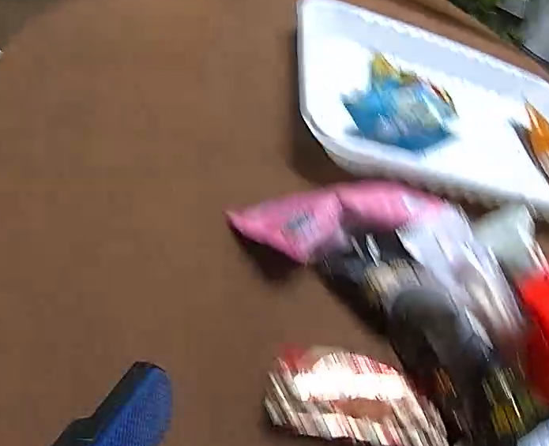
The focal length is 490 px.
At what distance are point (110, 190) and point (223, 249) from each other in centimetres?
7.8

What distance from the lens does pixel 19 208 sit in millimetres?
256

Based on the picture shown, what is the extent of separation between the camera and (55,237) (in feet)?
0.825

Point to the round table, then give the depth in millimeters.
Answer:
(86,214), 266 millimeters

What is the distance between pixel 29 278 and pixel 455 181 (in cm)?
27.6

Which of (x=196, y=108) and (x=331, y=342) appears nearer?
(x=331, y=342)

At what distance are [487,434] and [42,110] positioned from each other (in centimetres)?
33.5

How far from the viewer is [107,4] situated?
1.361 feet

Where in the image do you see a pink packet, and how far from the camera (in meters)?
(306, 220), 0.277 meters

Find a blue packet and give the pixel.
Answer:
(399, 111)

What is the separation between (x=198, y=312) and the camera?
9.68 inches

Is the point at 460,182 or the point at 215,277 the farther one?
the point at 460,182

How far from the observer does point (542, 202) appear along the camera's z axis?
336mm

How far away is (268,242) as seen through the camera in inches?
10.81

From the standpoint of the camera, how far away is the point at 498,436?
192 mm

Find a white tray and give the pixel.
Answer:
(330, 62)

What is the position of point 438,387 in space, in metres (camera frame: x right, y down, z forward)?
(0.079, 0.082, 0.222)

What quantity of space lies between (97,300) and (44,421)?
2.69 inches

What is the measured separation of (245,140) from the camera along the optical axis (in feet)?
1.106

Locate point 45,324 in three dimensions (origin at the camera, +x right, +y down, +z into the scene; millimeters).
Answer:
(-116, 48, 220)

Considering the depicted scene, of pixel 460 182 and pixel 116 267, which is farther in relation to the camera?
pixel 460 182
